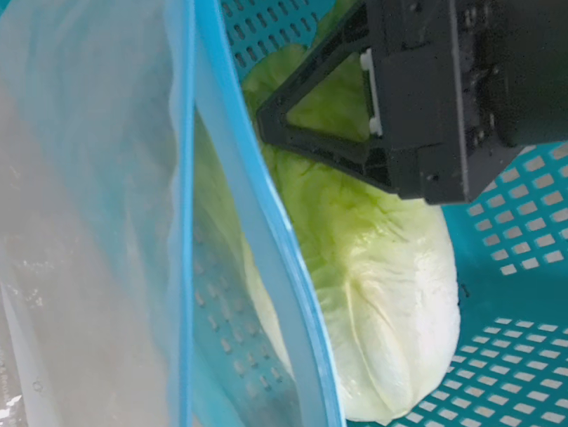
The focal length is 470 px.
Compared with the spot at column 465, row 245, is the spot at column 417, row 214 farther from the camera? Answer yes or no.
no

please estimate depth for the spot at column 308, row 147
about 19.7 centimeters

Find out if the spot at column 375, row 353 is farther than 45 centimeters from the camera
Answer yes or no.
no

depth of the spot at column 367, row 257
about 20.2 centimeters

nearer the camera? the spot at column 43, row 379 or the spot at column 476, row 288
the spot at column 43, row 379

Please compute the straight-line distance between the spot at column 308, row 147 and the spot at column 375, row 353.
about 8.4 centimeters

